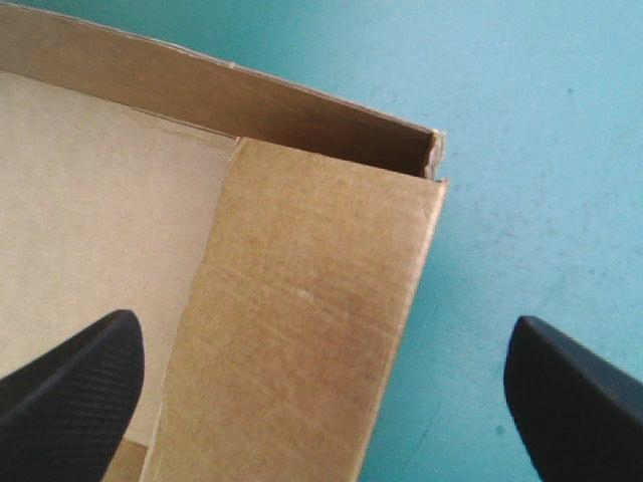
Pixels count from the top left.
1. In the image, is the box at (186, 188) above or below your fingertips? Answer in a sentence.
In the image, the box at (186, 188) is above the fingertips.
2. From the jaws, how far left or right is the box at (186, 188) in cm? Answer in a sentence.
Taken left-right from the claw, the box at (186, 188) is located 7.5 centimetres left.
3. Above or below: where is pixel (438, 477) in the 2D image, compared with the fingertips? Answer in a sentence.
Pixel (438, 477) appears below the fingertips in the 2D image.
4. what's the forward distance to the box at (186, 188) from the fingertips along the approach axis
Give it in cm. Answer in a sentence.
Measured along the approach axis, the fingertips are short of the box at (186, 188) by 15.6 centimetres.
